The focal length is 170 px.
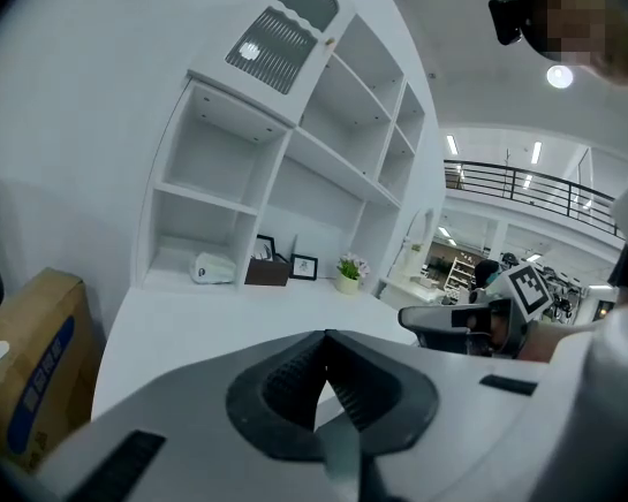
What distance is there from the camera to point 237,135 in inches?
20.32

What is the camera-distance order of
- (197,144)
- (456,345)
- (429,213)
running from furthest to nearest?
(429,213) → (197,144) → (456,345)

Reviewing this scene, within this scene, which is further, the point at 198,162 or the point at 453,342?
the point at 198,162

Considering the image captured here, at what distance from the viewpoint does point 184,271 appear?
0.47 meters

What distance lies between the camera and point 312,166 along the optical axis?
2.295ft

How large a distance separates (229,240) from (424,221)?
1.92m

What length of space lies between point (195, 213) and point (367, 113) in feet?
2.68

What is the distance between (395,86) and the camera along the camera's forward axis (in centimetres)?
59.4

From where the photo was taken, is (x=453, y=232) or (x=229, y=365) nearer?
(x=229, y=365)

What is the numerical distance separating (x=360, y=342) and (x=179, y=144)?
0.64 meters

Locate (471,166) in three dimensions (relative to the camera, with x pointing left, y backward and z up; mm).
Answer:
(-3947, -3120, 2081)

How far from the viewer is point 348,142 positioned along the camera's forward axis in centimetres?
77.8

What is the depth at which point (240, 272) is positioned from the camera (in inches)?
19.06

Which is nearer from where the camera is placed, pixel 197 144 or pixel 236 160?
pixel 197 144

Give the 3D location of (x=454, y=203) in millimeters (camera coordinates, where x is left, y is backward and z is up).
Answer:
(-3107, -3110, 1030)

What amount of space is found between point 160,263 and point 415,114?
1423 mm

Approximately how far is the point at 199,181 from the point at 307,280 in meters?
0.62

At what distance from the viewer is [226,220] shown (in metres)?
0.61

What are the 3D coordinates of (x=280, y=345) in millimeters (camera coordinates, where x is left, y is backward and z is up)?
(19, -90, -53)

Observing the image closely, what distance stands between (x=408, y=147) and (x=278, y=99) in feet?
2.42

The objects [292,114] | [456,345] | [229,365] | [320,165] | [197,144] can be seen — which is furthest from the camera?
[320,165]

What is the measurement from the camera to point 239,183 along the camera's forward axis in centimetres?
58.9

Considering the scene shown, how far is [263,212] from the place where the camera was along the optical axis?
452mm
